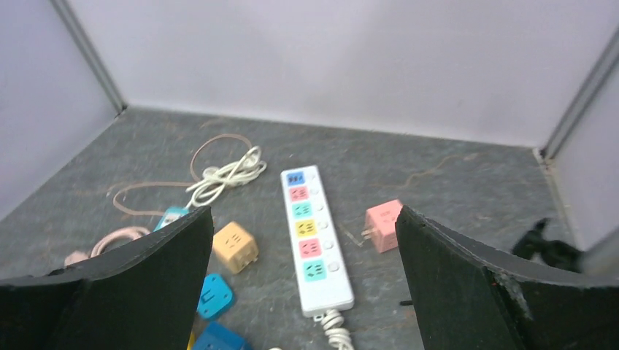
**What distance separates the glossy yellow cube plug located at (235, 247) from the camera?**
51.2 cm

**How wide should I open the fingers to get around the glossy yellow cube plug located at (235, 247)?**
6.4 cm

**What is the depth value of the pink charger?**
53.3 cm

